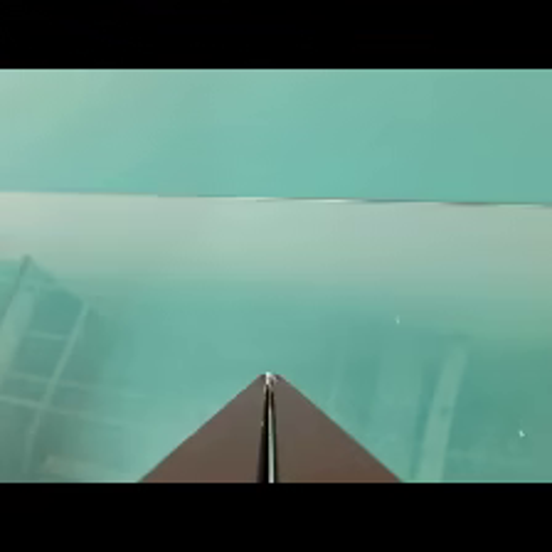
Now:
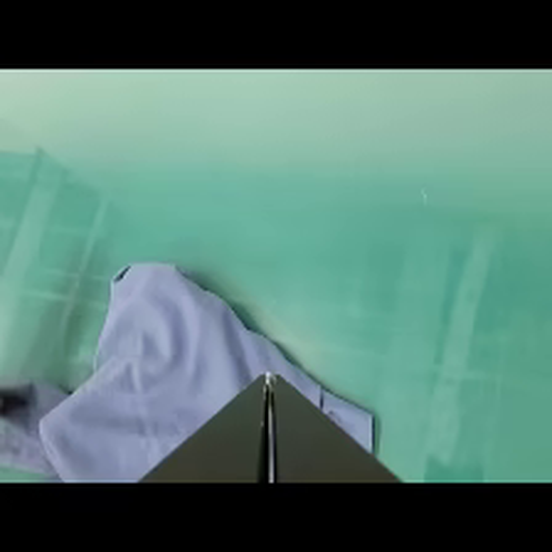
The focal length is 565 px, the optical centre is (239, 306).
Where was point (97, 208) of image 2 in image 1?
[77, 317]
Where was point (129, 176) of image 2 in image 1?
[111, 289]
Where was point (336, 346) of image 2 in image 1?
hidden
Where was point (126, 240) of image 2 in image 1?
[103, 349]
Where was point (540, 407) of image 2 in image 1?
out of view
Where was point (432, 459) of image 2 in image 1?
out of view
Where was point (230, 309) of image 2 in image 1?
hidden
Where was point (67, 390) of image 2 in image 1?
hidden
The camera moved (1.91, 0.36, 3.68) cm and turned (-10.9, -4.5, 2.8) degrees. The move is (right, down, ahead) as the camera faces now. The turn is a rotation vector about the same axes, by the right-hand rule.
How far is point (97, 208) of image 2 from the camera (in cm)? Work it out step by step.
Same point in image 1: (77, 317)
Lens distortion: small
With the camera's turn undone = (77, 317) rotated by (10.9, 4.5, -2.8) degrees = (120, 216)
Shift in x = 120 - 97 = 23 px
Pixels from centre = 120 - 239 = -119 px
Depth = (focal length · move right - pixels from centre · move ahead) / shift = (565 · 1.91 - (-119) · 3.68) / 23 = (1079.15 - (-437.92)) / 23 = 1517.07 / 23 = 66.0 cm
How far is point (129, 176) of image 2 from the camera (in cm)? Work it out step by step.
Same point in image 1: (111, 289)
Lens distortion: small
With the camera's turn undone = (111, 289) rotated by (10.9, 4.5, -2.8) degrees = (151, 186)
Shift in x = 151 - 129 = 22 px
Pixels from centre = 151 - 239 = -88 px
Depth = (focal length · move right - pixels from centre · move ahead) / shift = (565 · 1.91 - (-88) · 3.68) / 22 = (1079.15 - (-323.84)) / 22 = 1402.99 / 22 = 63.8 cm
